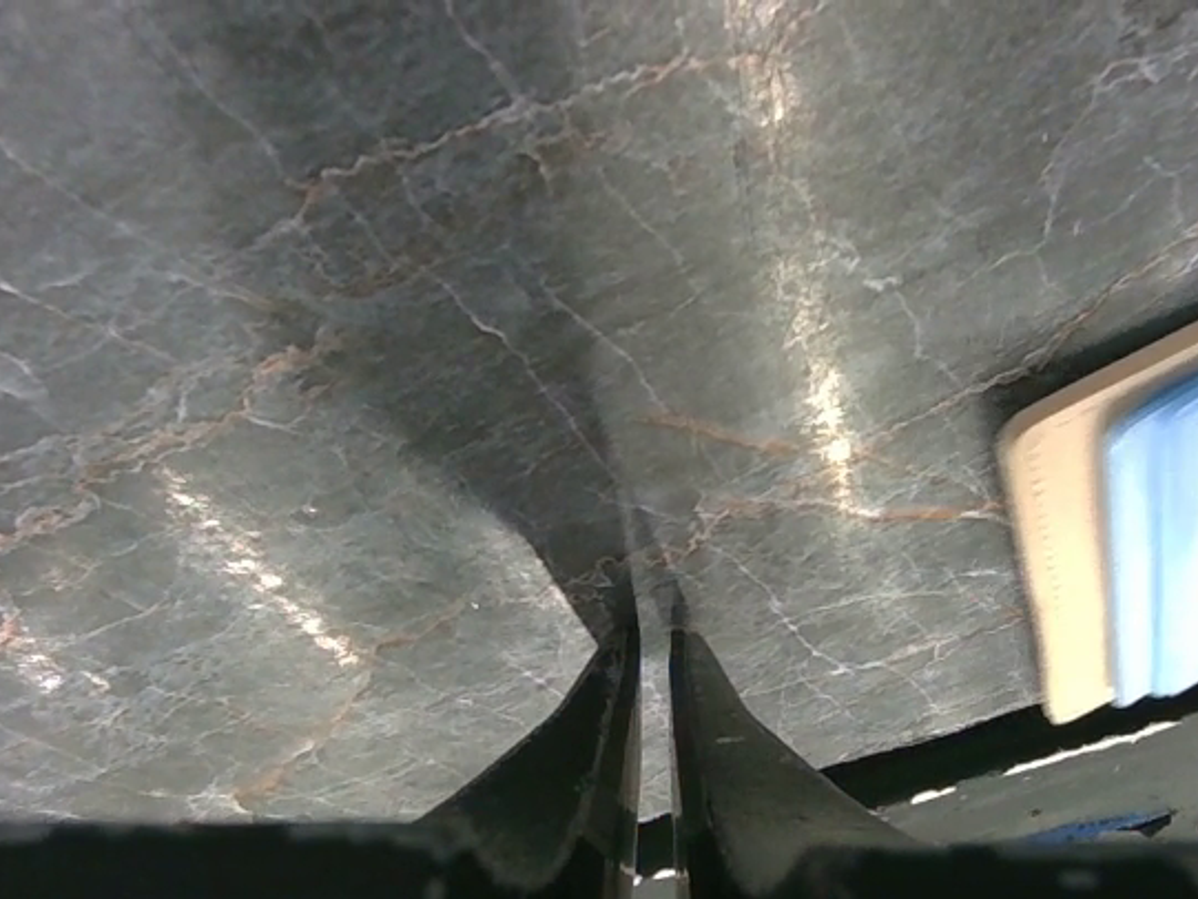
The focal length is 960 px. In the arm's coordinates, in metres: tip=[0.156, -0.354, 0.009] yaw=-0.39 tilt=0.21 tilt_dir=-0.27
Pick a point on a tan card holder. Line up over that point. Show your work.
Tan card holder: pixel (1052, 437)
Where the gripper would land: (650, 640)
Error right in the image ≈ 0.054 m
Error up in the image ≈ 0.039 m
Image right, in the arm's axes = (cos(yaw), sin(yaw)) = (cos(-0.39), sin(-0.39)) = (0.925, -0.380)
Image up, in the arm's axes = (-sin(yaw), cos(yaw)) = (0.380, 0.925)
Move = error right × image right + error up × image up = 0.054 × (0.925, -0.380) + 0.039 × (0.380, 0.925) = (0.065, 0.016) m
Target = tip + move = (0.156, -0.354) + (0.065, 0.016) = (0.221, -0.338) m
Length of the move = √(0.065² + 0.016²) = 0.067 m
Lined up before moving (within 0.02 m)? 0.067 ≥ 0.02, so no
